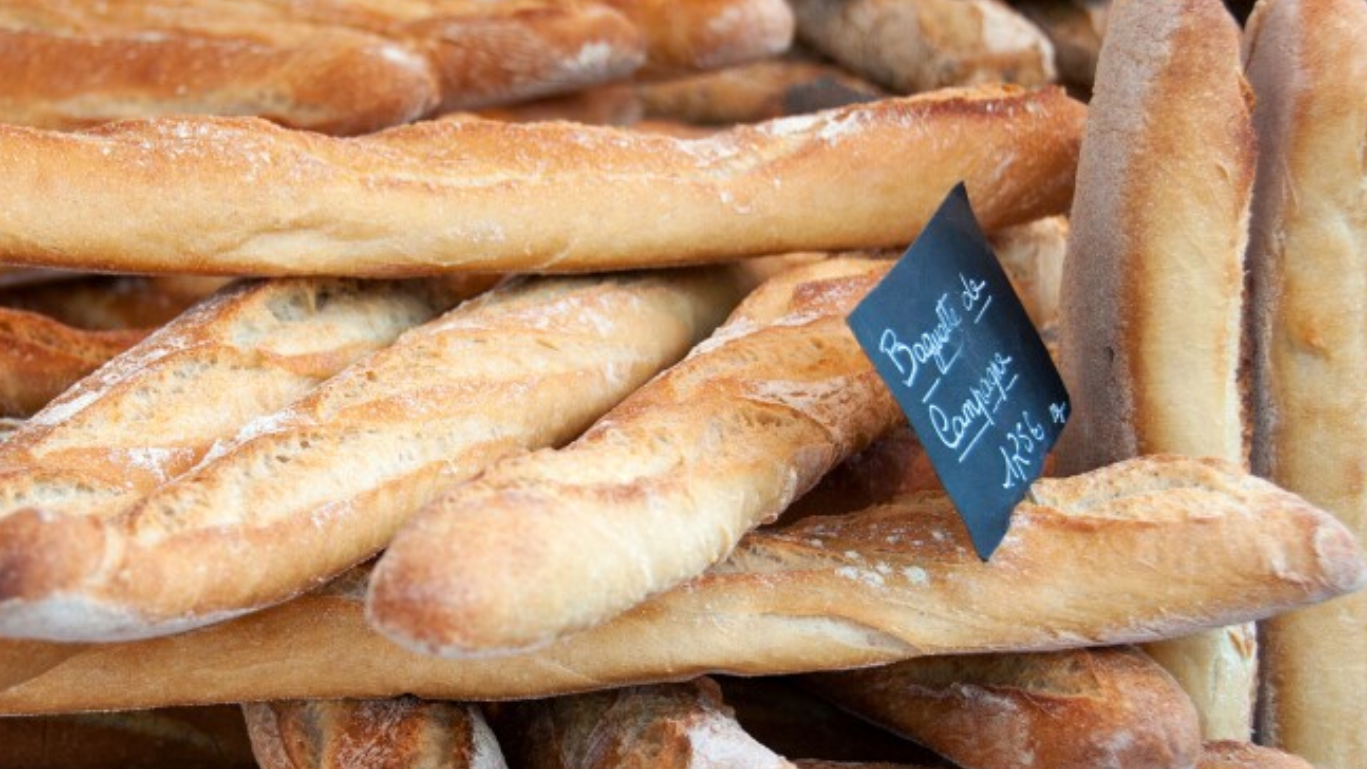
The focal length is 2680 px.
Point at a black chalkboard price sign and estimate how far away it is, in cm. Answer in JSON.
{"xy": [964, 368], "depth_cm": 103.1}
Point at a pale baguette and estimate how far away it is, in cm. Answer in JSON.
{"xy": [339, 461], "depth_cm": 99.4}
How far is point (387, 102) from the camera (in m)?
1.297
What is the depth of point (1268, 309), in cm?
110.3
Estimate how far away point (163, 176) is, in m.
1.125
